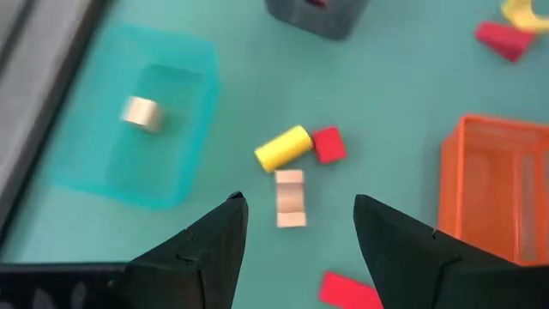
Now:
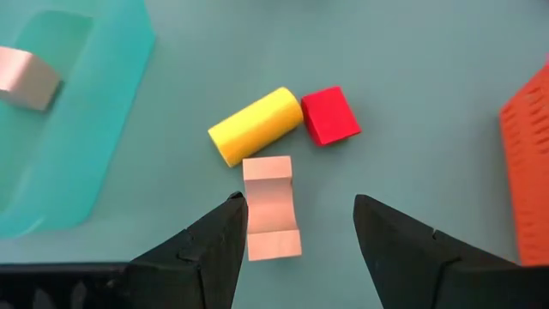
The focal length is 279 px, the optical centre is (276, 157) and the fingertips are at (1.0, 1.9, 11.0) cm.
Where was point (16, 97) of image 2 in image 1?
[145, 127]
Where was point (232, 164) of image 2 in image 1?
[268, 172]
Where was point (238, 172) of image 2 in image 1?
[271, 177]
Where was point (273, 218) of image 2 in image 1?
[291, 205]
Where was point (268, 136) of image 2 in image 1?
[291, 157]
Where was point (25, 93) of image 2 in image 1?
[149, 125]
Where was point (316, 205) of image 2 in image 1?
[317, 199]
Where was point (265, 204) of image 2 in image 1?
[286, 197]
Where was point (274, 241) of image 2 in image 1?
[291, 217]
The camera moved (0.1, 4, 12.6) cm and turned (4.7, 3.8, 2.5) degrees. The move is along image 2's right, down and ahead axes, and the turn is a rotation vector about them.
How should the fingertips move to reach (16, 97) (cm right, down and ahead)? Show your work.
Match in image 1: (145, 127)
Lens distortion: small
Without the rotation = (145, 127) rotated by (-4.7, -3.8, -2.5) degrees = (122, 156)
Disparity in x = 122 - 16 = 106 px
Pixels from centre = 122 - 276 = -154 px
Depth = (focal length * move right - pixels from centre * move ahead) / disparity = (279 * 0.1 - (-154) * 12.6) / 106 = (27.9 - (-1940.4)) / 106 = 1968.3 / 106 = 18.6 cm
Right of the camera ~ -17.6 cm
Down from the camera ~ -4.0 cm
Offset = (right, down, depth) - fingertips = (-17.6, -4.0, 18.6) - (1.0, 1.9, 11.0) = (-18.6, -5.9, 7.6) cm
Would the fingertips close on that exact spot? no
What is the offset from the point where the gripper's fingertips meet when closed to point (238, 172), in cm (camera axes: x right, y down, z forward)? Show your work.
Match in image 1: (271, 177)
Lens distortion: small
Without the rotation = (271, 177) rotated by (-4.7, -3.8, -2.5) degrees = (254, 201)
Disparity in y = 201 - 172 = 29 px
Pixels from centre = 201 - 157 = 44 px
Depth = (focal length * move down - pixels from centre * move ahead) / disparity = (279 * 4 - 44 * 12.6) / 29 = (1116 - 554.4) / 29 = 561.6 / 29 = 19.4 cm
Right of the camera = (x - centre x) * depth / focal length = (238 - 276) * 19.4 / 279 = -2.6 cm
Down from the camera = (y - centre y) * depth / focal length = (172 - 157) * 19.4 / 279 = 1.0 cm
Offset = (right, down, depth) - fingertips = (-2.6, 1.0, 19.4) - (1.0, 1.9, 11.0) = (-3.6, -0.9, 8.4) cm
Would the fingertips close on that exact spot? no
